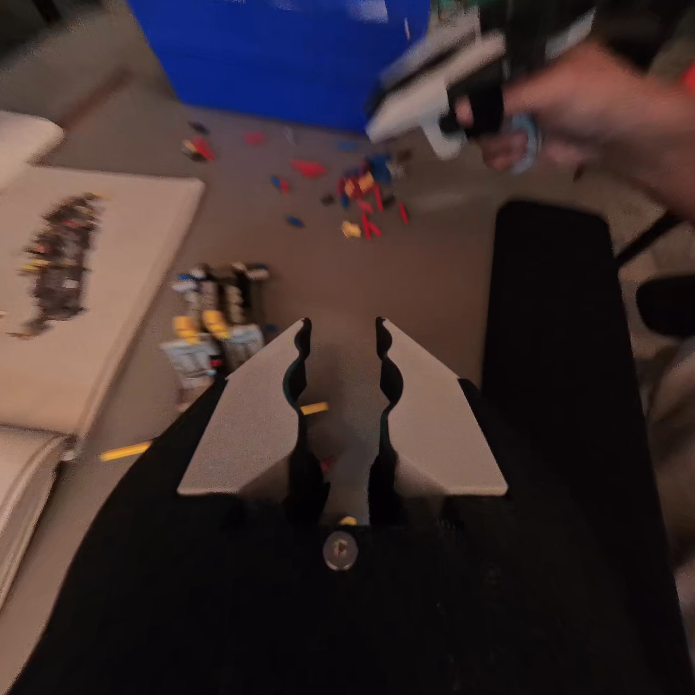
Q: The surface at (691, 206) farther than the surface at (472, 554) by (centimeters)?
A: Roughly 17.7 cm.
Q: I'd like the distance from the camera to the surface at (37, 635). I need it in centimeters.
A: Roughly 15.0 cm.
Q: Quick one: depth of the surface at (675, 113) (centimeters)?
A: Roughly 20.0 cm.
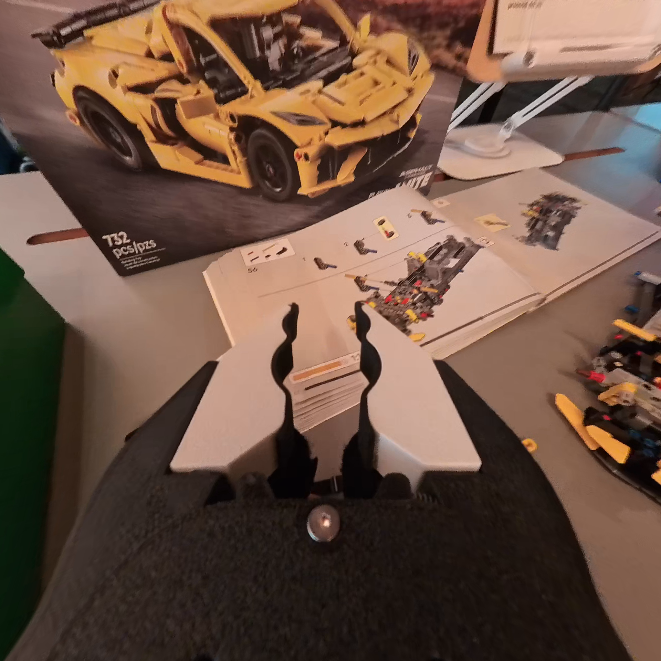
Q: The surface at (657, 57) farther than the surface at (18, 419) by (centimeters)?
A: Roughly 20.0 cm.
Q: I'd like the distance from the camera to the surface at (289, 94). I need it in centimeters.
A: Roughly 22.5 cm.
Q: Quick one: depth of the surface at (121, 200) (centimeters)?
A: Roughly 22.5 cm.
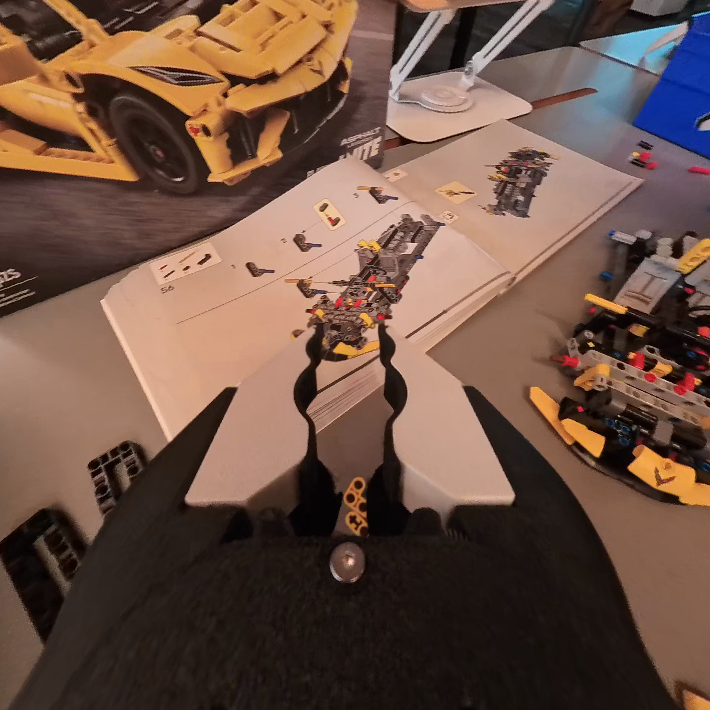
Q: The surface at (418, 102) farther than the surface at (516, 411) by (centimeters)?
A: Roughly 22.4 cm.
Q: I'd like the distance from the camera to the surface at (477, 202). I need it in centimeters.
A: Roughly 30.8 cm.
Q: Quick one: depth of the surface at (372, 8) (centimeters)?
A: Roughly 23.2 cm.
